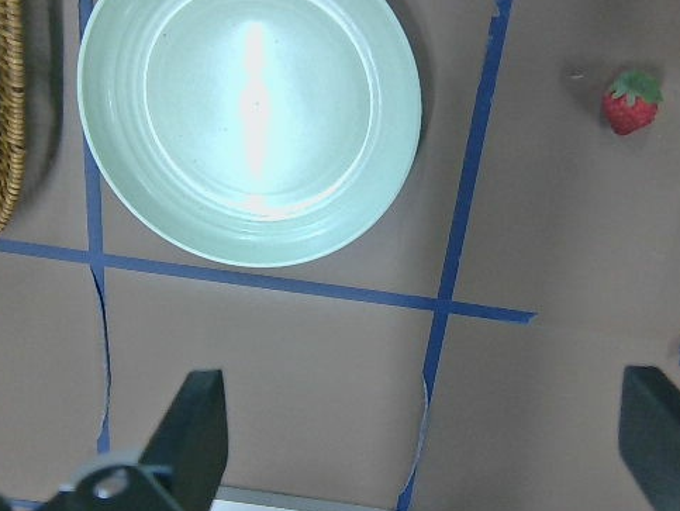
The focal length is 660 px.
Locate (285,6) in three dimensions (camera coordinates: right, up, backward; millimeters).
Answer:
(-30, 138, -361)

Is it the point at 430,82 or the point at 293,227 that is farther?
the point at 293,227

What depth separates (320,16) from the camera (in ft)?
1.181

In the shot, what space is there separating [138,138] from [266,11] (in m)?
0.109

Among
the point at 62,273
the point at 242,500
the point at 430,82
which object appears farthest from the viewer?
the point at 242,500

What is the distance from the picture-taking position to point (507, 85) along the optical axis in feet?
1.233

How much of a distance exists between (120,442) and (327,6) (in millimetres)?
366

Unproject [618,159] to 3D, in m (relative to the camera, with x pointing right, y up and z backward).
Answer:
(0.169, 0.058, -0.388)

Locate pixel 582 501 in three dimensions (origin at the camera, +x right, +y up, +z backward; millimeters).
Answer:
(187, -190, -509)

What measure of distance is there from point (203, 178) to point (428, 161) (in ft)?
0.458

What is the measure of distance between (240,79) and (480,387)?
268 millimetres

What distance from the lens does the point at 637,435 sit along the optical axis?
5.33 inches

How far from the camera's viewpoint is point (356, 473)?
20.35 inches

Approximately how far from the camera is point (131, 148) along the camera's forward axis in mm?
400

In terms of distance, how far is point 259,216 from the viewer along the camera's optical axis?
41.5 centimetres

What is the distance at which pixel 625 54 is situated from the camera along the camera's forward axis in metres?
0.361

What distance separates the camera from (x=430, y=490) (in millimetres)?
518

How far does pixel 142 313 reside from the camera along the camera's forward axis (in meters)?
0.471

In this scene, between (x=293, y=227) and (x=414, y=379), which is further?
(x=414, y=379)

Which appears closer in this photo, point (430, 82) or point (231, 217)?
point (430, 82)

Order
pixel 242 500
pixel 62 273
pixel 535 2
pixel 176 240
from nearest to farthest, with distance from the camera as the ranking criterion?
pixel 535 2 → pixel 176 240 → pixel 62 273 → pixel 242 500

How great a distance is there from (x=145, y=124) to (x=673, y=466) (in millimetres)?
351

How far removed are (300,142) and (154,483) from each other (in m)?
0.309
